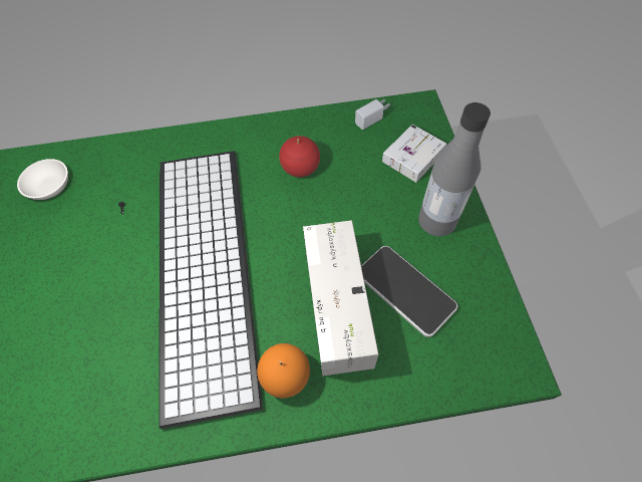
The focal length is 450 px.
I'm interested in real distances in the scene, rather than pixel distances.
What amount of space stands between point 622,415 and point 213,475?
1.035 meters

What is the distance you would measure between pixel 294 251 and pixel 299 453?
25.99 inches

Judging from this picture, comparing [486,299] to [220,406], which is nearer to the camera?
[220,406]

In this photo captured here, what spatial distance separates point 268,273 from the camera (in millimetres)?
676

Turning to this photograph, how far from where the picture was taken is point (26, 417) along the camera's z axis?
22.98 inches

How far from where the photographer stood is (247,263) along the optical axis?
68.1 cm

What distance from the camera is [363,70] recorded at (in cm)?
179.4

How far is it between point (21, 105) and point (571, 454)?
2.169 metres

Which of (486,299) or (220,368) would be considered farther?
(486,299)

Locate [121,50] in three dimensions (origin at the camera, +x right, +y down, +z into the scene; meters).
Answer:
(-0.844, -0.806, 1.900)

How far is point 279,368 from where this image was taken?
54.4cm

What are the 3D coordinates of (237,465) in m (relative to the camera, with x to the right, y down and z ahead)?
(-0.206, 0.552, 1.103)

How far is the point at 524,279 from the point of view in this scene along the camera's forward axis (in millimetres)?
1325

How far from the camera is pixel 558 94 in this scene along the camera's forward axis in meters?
1.696

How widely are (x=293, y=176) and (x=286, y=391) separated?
1.166ft

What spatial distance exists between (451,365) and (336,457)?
0.639 metres

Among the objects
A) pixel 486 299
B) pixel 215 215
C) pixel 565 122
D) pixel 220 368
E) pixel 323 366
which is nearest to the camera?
pixel 323 366

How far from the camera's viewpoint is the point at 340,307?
22.49 inches

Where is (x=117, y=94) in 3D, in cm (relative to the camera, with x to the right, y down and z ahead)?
(-80.1, -57.5, 176.7)

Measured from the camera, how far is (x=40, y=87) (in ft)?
5.907

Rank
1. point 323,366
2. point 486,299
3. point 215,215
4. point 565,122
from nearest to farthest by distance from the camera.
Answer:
1. point 323,366
2. point 486,299
3. point 215,215
4. point 565,122

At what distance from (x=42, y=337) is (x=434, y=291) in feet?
1.847
